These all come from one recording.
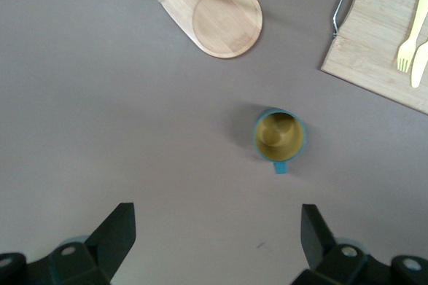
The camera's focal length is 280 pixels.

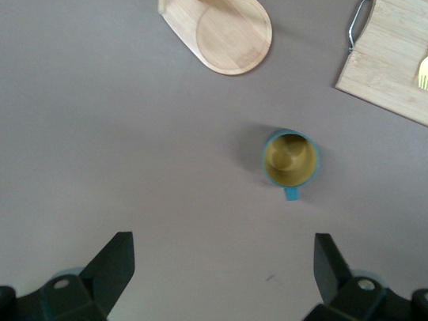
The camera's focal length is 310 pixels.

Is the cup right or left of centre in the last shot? right
